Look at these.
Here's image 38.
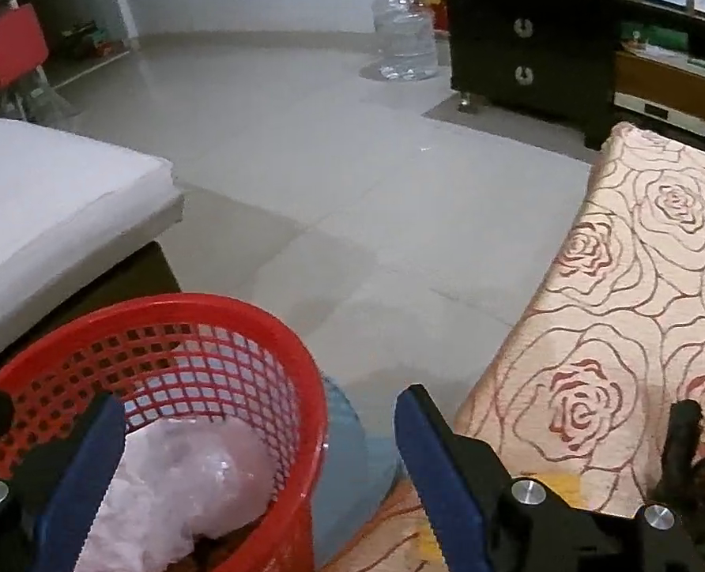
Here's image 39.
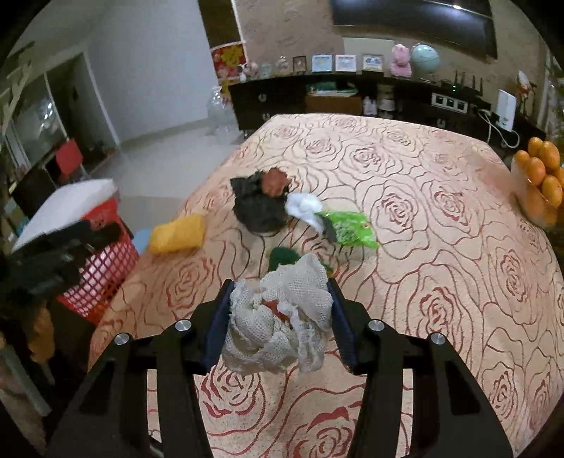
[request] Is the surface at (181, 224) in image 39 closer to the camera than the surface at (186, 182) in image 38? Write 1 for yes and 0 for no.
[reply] 1
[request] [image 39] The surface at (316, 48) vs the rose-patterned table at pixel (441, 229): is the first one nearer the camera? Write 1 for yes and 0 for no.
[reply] 0
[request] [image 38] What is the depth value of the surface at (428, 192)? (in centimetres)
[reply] 115.9 cm
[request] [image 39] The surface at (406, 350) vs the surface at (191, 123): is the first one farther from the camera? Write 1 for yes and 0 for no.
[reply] 0
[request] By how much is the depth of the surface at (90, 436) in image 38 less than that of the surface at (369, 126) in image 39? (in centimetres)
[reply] 35.9 cm
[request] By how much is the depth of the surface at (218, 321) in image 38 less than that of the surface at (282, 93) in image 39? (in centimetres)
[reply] 89.7 cm
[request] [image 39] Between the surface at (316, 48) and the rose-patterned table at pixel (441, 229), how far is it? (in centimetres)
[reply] 166.0 cm
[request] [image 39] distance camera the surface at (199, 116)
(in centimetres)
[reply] 200.0 cm
